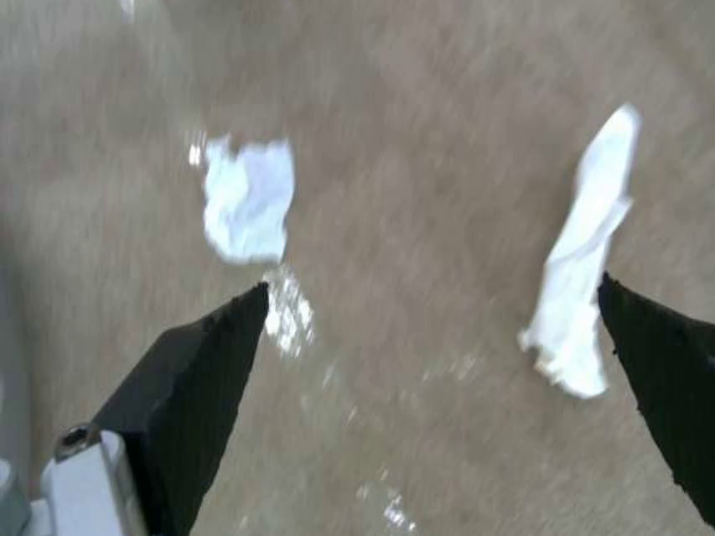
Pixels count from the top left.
the white tissue at (250, 186) width (real): 3.3 in
the white tissue at (250, 186) range from camera: 16.2 in
